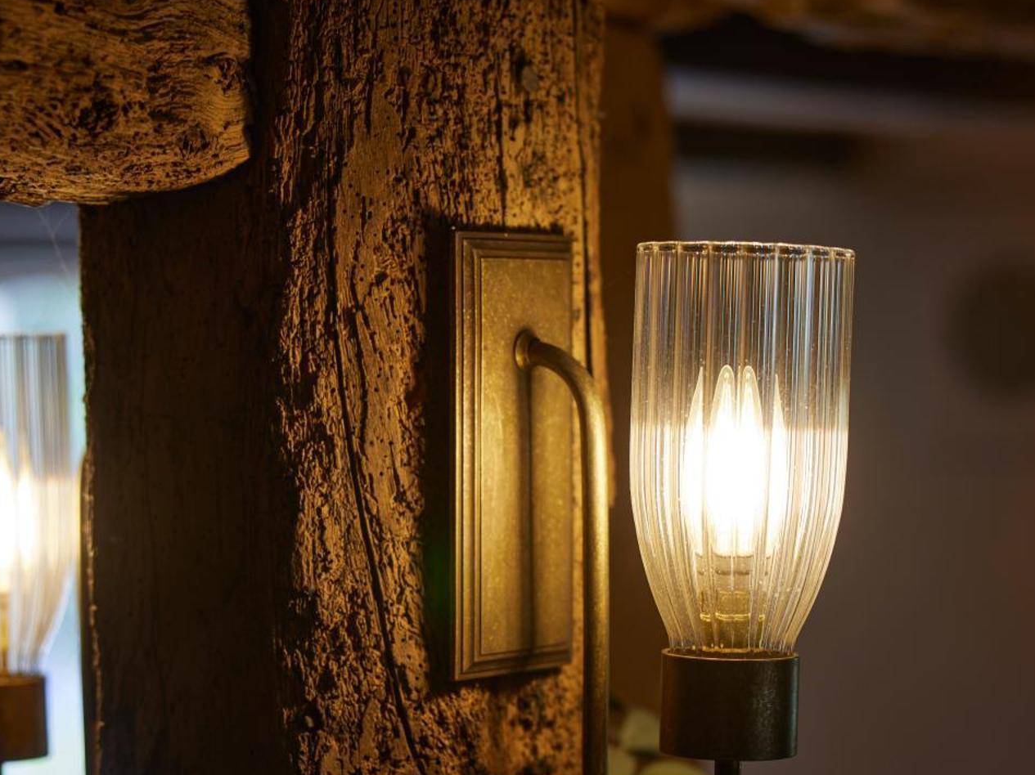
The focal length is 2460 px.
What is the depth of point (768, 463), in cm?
98.6
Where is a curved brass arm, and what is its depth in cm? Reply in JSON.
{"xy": [599, 637], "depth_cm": 102.0}
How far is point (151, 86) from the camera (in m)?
0.927
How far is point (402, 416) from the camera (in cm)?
100.5
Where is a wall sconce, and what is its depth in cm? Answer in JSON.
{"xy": [684, 488], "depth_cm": 99.2}
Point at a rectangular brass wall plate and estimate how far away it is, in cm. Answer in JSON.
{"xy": [510, 457], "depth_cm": 103.3}
